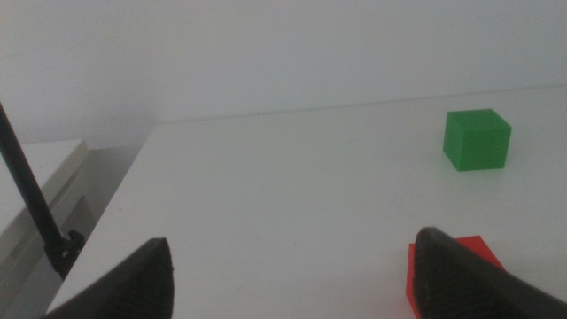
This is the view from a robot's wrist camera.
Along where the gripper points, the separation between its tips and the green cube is 31.0 centimeters.
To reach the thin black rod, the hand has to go left.
